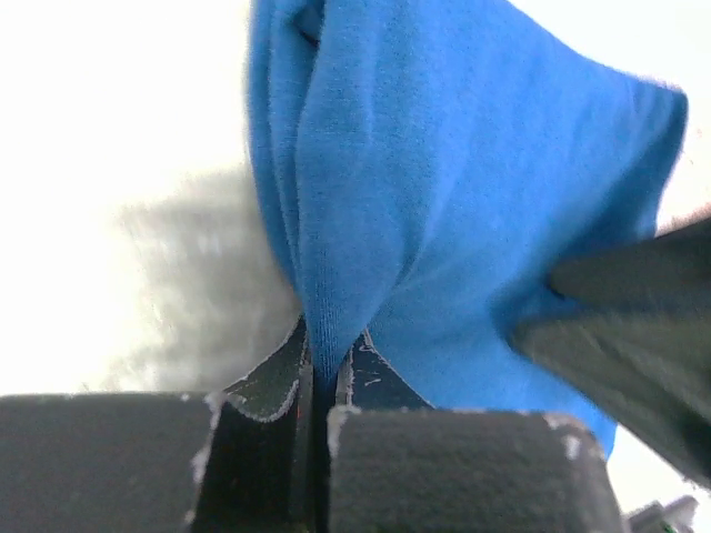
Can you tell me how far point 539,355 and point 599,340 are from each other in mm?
25

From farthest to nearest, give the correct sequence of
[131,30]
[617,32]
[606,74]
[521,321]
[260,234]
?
1. [617,32]
2. [606,74]
3. [521,321]
4. [260,234]
5. [131,30]

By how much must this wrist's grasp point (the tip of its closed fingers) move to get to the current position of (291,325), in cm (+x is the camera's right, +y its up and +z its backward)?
(-1.7, -0.3, -0.8)

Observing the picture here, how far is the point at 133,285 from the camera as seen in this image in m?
0.127

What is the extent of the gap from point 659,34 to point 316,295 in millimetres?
261

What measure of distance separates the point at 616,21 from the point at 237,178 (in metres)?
0.214

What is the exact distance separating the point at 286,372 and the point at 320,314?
0.032 metres

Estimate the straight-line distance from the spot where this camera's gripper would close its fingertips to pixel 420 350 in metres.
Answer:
0.040

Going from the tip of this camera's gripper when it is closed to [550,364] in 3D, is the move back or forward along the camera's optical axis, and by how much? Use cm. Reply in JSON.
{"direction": "forward", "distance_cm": 2.1}

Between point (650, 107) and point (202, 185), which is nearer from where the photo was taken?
point (202, 185)

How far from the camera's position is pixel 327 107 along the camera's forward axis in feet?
0.422

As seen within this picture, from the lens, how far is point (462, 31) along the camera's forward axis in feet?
0.488

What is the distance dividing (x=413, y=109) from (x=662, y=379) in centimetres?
12.1

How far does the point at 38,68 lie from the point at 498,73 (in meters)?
0.146

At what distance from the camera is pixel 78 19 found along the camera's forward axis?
0.351 feet

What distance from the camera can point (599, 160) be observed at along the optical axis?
21.1 centimetres

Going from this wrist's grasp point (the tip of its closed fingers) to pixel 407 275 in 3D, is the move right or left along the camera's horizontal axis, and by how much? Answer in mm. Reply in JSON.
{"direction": "right", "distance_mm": 25}

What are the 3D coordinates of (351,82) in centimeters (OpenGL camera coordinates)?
(-0.1, 5.6, -12.9)

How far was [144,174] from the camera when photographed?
4.81 inches

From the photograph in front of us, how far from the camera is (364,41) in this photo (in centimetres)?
12.9

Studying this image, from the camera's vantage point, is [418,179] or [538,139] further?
[538,139]

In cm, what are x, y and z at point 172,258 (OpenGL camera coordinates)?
(-5.5, 0.3, -13.1)

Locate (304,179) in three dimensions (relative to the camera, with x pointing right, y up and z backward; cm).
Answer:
(-1.4, 2.7, -12.9)

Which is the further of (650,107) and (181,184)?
(650,107)

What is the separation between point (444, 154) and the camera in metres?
0.150

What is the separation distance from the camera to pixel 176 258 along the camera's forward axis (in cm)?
13.1

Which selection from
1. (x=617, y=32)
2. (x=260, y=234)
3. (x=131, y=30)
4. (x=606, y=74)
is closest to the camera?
(x=131, y=30)
